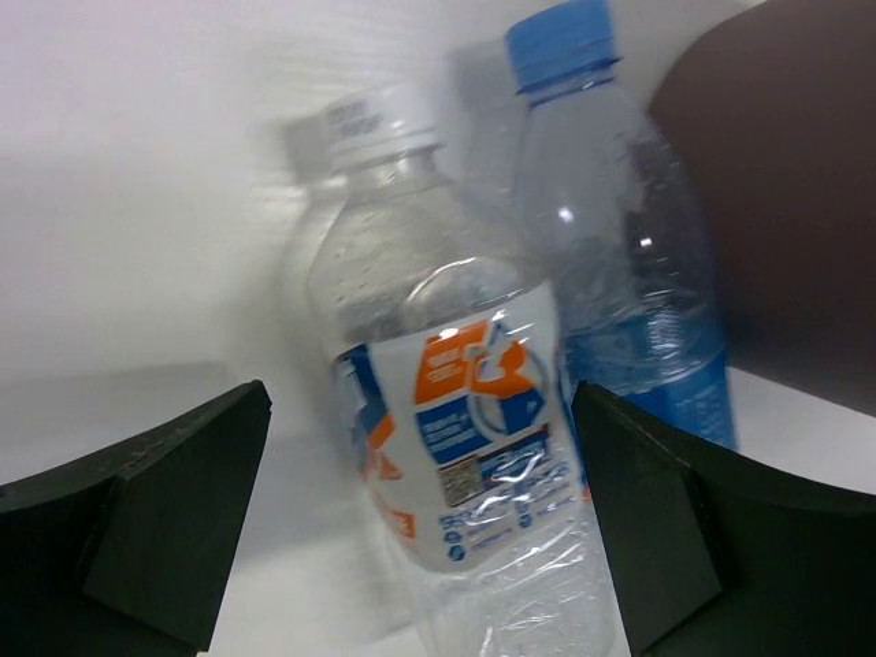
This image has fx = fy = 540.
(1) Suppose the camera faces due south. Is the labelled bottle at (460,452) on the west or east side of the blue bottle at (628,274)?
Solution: east
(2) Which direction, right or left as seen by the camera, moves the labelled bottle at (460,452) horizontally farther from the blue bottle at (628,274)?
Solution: left
